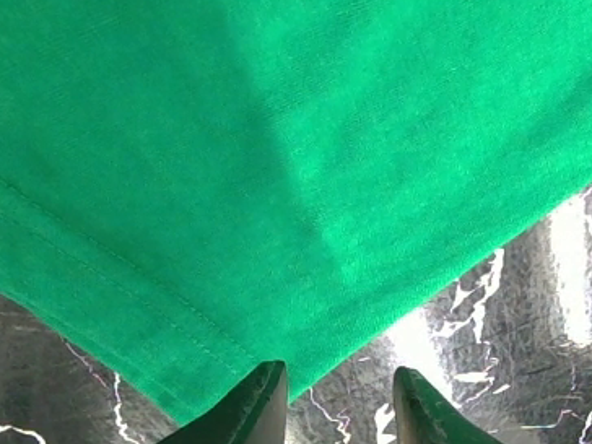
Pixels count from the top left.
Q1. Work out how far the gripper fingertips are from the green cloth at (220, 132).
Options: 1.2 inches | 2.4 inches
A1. 2.4 inches

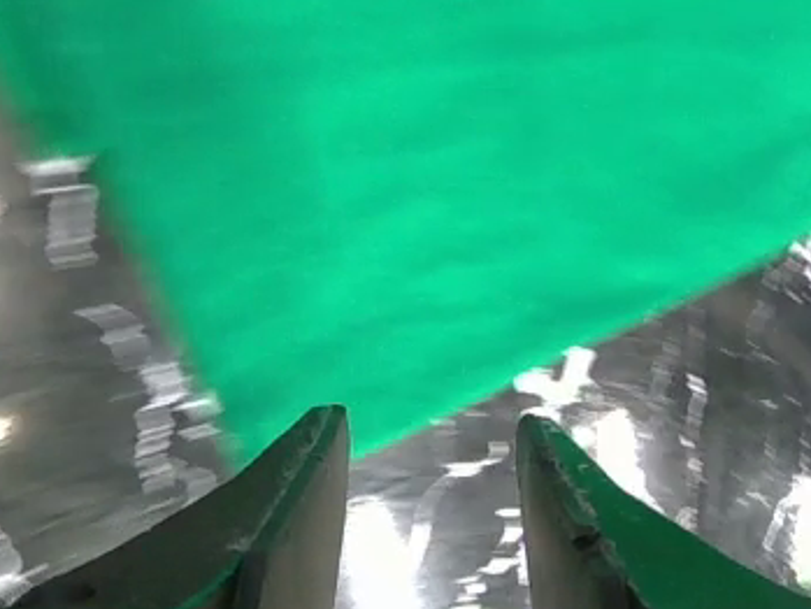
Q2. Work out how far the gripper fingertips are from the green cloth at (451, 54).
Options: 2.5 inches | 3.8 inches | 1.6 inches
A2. 3.8 inches

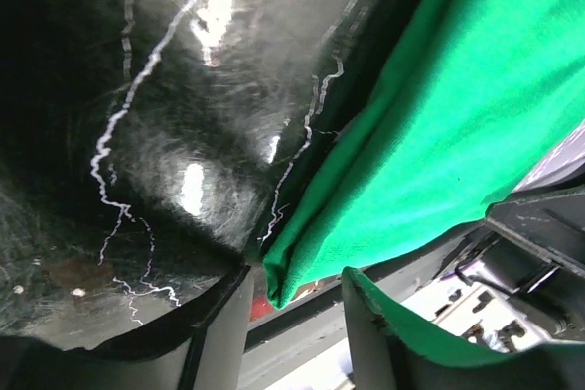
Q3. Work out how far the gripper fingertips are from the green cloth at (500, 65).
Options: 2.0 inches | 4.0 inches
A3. 4.0 inches

